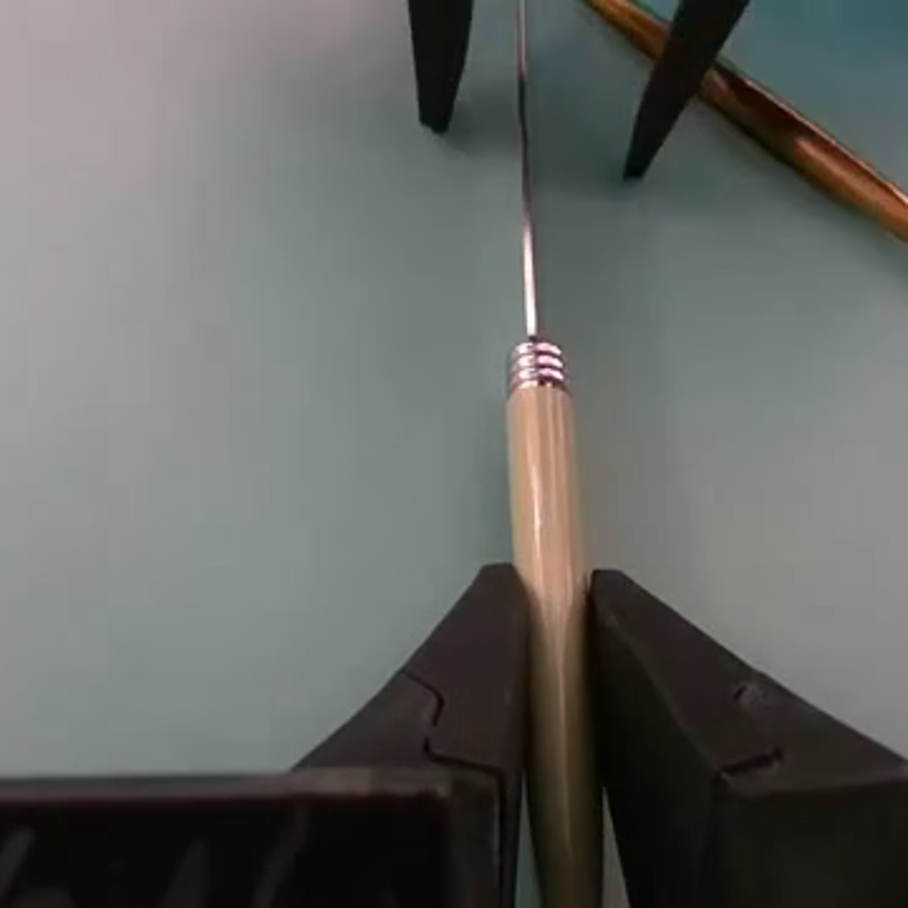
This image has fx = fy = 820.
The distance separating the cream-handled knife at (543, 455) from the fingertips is 2 cm.
